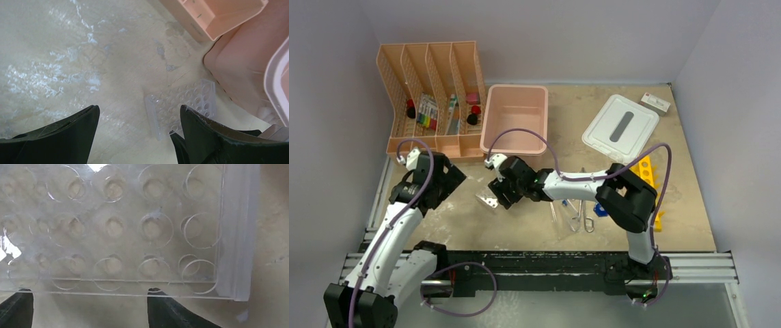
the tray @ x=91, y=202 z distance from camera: 6.2 inches
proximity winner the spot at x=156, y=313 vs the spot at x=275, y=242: the spot at x=156, y=313
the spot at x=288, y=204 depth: 6.3 inches
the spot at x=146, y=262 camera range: 6.4 inches
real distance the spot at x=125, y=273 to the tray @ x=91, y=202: 1.6 inches
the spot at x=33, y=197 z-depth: 6.1 inches
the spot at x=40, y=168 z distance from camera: 6.0 inches
